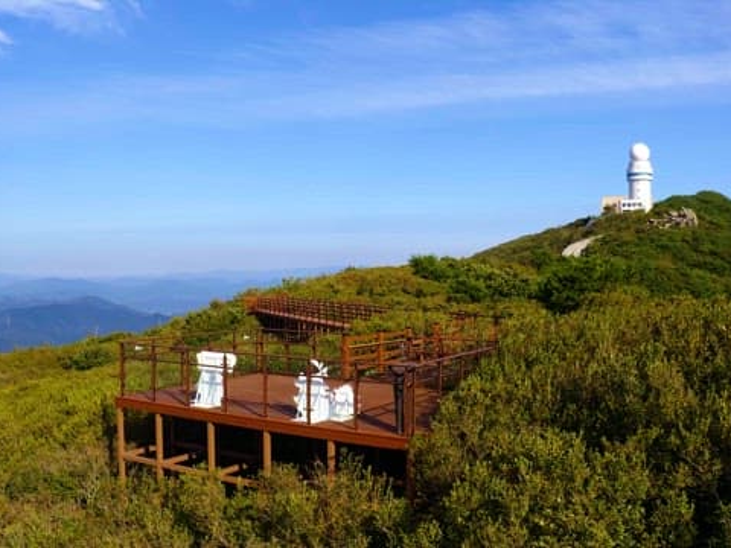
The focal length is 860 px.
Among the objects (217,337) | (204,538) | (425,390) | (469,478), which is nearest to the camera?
(469,478)

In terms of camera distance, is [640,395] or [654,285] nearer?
[640,395]

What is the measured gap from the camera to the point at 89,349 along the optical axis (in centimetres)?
2951

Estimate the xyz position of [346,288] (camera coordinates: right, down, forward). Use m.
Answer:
(-0.80, 0.61, 36.02)

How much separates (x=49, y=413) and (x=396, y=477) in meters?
8.11

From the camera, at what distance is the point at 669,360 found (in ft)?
34.7

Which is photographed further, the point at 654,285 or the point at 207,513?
the point at 654,285

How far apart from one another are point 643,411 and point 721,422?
34.8 inches

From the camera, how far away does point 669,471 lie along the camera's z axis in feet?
27.6

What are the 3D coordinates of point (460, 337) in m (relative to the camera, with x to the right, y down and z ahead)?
(1.73, 1.15, 15.65)

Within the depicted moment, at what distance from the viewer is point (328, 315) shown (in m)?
26.8

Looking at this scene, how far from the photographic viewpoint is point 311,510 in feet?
31.2

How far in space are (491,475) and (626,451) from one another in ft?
4.41

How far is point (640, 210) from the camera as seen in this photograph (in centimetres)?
6235

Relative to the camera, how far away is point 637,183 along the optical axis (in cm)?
6589

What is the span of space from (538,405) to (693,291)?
2809cm

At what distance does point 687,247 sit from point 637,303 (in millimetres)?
32959

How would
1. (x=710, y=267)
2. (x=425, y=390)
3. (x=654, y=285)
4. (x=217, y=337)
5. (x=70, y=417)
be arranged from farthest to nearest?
1. (x=710, y=267)
2. (x=654, y=285)
3. (x=217, y=337)
4. (x=70, y=417)
5. (x=425, y=390)

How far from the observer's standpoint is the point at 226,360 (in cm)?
1204

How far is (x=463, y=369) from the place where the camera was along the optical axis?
41.0 ft

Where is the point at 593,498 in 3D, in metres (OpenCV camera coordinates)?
(2.11, 2.08, 7.96)

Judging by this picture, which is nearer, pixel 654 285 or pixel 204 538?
pixel 204 538

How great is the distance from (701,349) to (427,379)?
3928 mm
